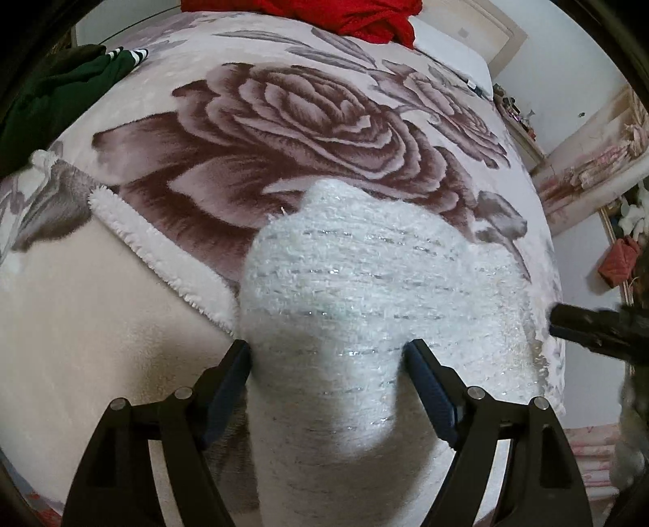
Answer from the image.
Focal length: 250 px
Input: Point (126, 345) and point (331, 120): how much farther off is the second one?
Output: 15.6 centimeters.
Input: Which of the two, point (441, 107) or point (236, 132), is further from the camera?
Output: Point (441, 107).
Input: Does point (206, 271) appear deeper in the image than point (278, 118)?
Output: No.
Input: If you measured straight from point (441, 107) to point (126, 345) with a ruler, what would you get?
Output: 74.8 centimeters.
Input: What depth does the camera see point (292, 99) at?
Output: 28.0 centimeters.
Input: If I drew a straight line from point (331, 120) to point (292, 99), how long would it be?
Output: 6.5 centimeters.
